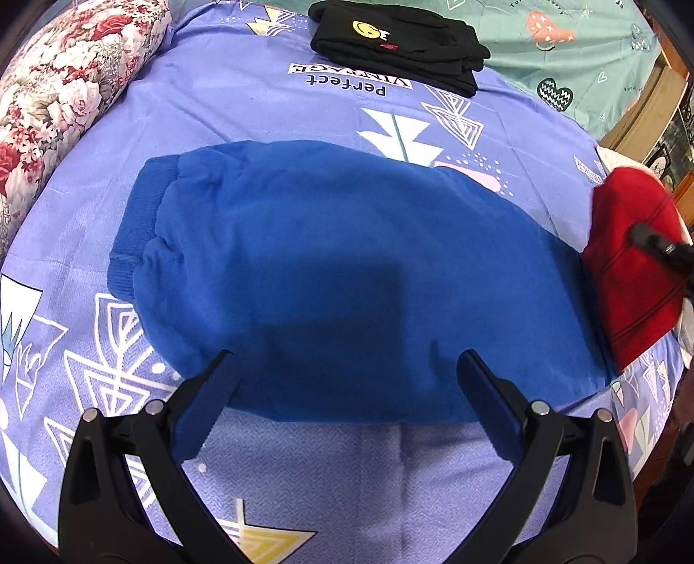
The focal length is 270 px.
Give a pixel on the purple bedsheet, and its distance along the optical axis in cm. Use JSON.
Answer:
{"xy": [243, 113], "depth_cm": 23.1}

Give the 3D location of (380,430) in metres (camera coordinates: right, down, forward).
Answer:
(0.018, 0.082, 0.125)

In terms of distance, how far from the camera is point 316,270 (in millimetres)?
146

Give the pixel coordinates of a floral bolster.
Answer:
(65,96)

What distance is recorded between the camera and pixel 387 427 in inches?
5.00

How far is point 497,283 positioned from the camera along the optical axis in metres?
0.176

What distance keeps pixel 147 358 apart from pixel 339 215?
147 millimetres

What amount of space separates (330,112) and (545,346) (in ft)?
1.006

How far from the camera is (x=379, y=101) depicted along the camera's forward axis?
0.281 m

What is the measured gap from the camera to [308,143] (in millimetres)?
169

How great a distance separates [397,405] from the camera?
0.121 metres

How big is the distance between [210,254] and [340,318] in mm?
76

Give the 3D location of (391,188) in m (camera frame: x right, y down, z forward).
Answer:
(0.031, -0.060, 0.177)

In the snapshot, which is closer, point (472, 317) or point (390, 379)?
point (390, 379)

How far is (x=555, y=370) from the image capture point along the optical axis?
0.154 metres

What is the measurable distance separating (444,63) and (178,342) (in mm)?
452

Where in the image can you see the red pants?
(629, 269)

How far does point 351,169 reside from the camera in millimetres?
171

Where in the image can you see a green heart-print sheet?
(564, 52)

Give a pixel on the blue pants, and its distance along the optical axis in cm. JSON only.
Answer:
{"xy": [338, 278], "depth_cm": 14.8}

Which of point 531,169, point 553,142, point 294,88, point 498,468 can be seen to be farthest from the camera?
point 553,142
